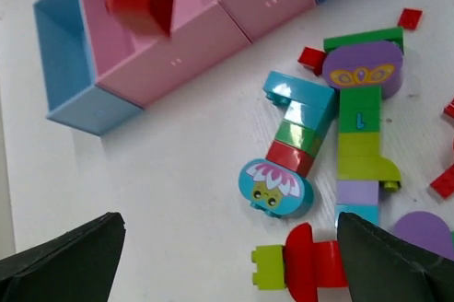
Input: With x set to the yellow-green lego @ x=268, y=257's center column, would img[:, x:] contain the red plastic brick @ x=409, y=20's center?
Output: yes
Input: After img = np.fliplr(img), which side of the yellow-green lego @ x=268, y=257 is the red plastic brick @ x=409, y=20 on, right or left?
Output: left
